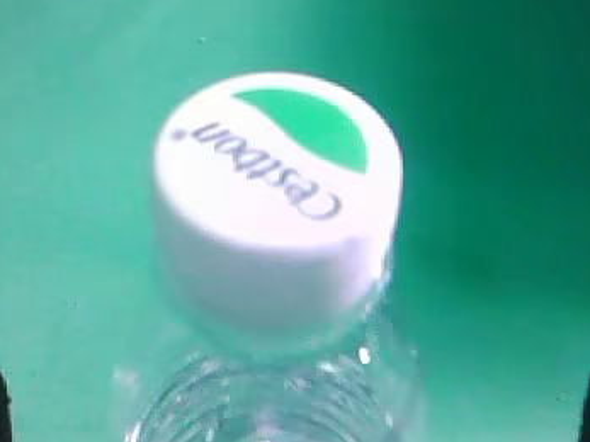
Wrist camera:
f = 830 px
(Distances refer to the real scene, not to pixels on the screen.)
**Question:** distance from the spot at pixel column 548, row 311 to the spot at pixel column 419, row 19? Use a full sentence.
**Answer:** distance from the spot at pixel column 548, row 311 to the spot at pixel column 419, row 19 is roughly 19.3 cm

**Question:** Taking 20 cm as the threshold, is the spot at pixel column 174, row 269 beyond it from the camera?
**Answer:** no

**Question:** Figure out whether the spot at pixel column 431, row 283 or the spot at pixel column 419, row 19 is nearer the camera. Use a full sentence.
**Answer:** Between the spot at pixel column 419, row 19 and the spot at pixel column 431, row 283, the one closer to the camera is the spot at pixel column 431, row 283.

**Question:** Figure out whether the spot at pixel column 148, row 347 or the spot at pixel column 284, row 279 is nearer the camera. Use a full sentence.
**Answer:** Looking at the spot at pixel column 284, row 279 and the spot at pixel column 148, row 347, what sits nearer the lens is the spot at pixel column 284, row 279.

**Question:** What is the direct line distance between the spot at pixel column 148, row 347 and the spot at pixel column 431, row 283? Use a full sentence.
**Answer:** A straight line from the spot at pixel column 148, row 347 to the spot at pixel column 431, row 283 would be 10.9 cm long.

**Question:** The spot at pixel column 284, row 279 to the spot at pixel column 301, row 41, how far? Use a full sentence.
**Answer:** The distance of the spot at pixel column 284, row 279 from the spot at pixel column 301, row 41 is about 33.9 cm.

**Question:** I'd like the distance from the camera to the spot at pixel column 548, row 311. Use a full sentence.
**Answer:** Seen from the camera, the spot at pixel column 548, row 311 lies at a depth of 31.4 cm.

